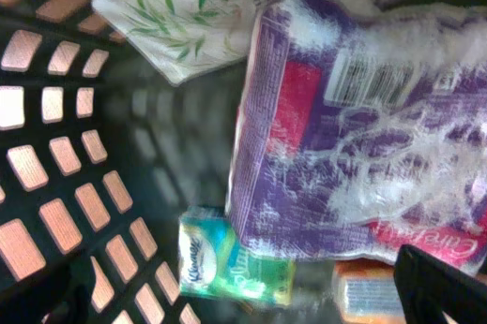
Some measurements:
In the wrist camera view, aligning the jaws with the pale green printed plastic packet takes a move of one centimetre left and seven centimetres down.
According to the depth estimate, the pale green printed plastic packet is nineteen centimetres from the camera.
